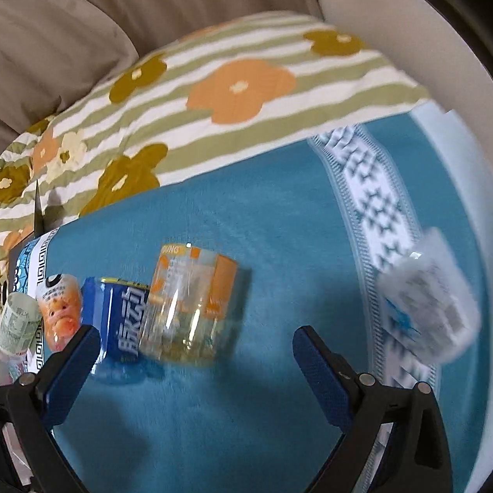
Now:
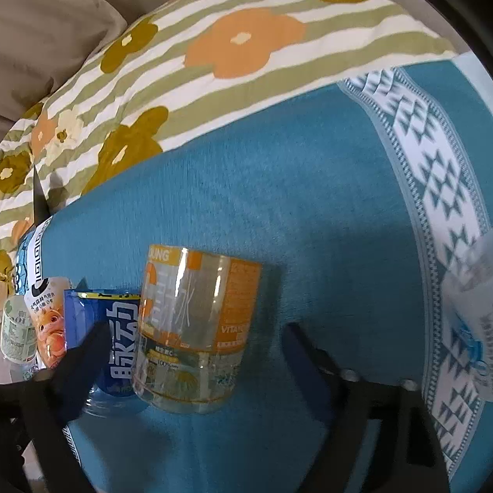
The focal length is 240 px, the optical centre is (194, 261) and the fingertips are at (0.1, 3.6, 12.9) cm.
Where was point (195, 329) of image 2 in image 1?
[193, 299]
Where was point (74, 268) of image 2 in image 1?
[81, 269]
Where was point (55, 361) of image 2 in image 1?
[61, 344]
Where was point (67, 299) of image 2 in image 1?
[86, 285]
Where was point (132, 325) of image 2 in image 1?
[139, 308]
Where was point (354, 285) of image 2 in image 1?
[305, 283]
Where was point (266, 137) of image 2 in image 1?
[248, 179]
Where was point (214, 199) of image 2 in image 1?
[206, 222]
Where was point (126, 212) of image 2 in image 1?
[134, 228]
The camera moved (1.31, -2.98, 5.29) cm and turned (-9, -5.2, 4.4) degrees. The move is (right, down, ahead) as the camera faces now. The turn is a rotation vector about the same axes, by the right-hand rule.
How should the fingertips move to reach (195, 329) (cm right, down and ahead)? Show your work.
Match in image 1: (193, 299)
Lens distortion: small
Without the rotation = (193, 299) rotated by (9, 5.2, -4.4) degrees = (216, 260)
Disparity in y = 260 - 329 = -69 px
Pixels from centre = 260 - 261 = -1 px
Depth = (focal length * move down - pixels from centre * move ahead) / disparity = (240 * (-2.98) - (-1) * 5.29) / (-69) = (-715.2 - (-5.29)) / (-69) = -709.91 / (-69) = 10.3 cm
Right of the camera = (x - centre x) * depth / focal length = (195 - 194) * 10.3 / 240 = 0.0 cm
Down from the camera = (y - centre y) * depth / focal length = (329 - 261) * 10.3 / 240 = 2.9 cm
From the fingertips = (right, down, depth) - fingertips = (0.0, 2.9, 10.3) - (0.1, 3.6, 12.9) = (-0.1, -0.7, -2.6) cm
Between the fingers? maybe
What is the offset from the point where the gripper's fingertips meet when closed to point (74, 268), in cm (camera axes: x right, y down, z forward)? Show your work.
Match in image 1: (81, 269)
Lens distortion: large, but it mostly cancels out here
Without the rotation = (81, 269) rotated by (9, 5.2, -4.4) degrees = (106, 239)
Disparity in x = 106 - 74 = 32 px
Pixels from centre = 106 - 194 = -88 px
Depth = (focal length * move right - pixels from centre * move ahead) / disparity = (240 * 1.31 - (-88) * 5.29) / 32 = (314.4 - (-465.52)) / 32 = 779.92 / 32 = 24.4 cm
Right of the camera ≈ -13.4 cm
Down from the camera ≈ 0.8 cm
From the fingertips = (right, down, depth) - fingertips = (-13.4, 0.8, 24.4) - (0.1, 3.6, 12.9) = (-13.5, -2.8, 11.5) cm
Between the fingers? no
